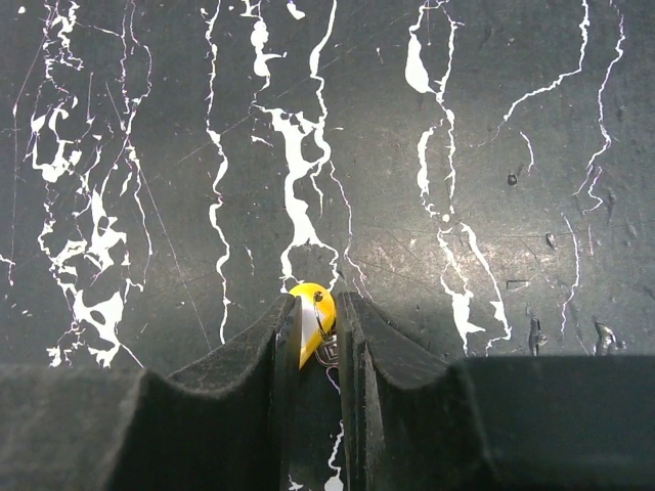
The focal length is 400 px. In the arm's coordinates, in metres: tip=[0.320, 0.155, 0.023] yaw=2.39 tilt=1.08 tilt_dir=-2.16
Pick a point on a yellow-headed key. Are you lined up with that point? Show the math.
Yellow-headed key: at (307, 321)
Spot straight below the gripper: (311, 295)
Error right in the picture ≈ -0.002 m
Error up in the picture ≈ -0.010 m
Picture right, in the arm's axes = (cos(yaw), sin(yaw)) = (cos(2.39), sin(2.39)) = (-0.731, 0.683)
Picture up, in the arm's axes = (-sin(yaw), cos(yaw)) = (-0.683, -0.731)
Move = error right × picture right + error up × picture up = -0.002 × (-0.731, 0.683) + (-0.010) × (-0.683, -0.731) = (0.008, 0.006) m
Target = tip + move = (0.320, 0.155) + (0.008, 0.006) = (0.328, 0.161) m
Distance to move = √(0.008² + 0.006²) = 0.010 m
Lined up (within 0.02 m)? 0.010 < 0.02, so yes
